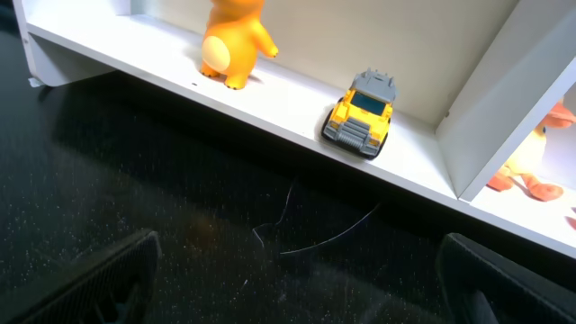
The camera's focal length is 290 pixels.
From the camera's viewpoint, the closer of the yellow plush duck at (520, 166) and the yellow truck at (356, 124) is the yellow truck.
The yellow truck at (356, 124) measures 0.05 metres across.
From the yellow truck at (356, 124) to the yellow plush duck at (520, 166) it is 0.23 metres.
